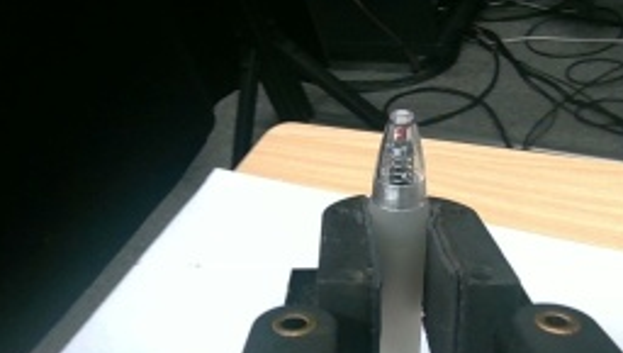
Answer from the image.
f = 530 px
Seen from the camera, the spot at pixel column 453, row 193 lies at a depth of 42 cm.
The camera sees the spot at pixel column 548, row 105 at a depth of 133 cm.
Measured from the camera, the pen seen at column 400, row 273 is 10 cm away.
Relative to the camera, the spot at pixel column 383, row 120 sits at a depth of 145 cm.
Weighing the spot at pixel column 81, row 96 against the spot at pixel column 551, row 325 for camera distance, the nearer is the spot at pixel column 551, row 325.
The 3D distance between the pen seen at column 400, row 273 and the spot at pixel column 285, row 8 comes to 152 cm.
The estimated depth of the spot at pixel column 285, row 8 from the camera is 154 cm.
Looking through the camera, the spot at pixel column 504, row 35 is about 161 cm away.
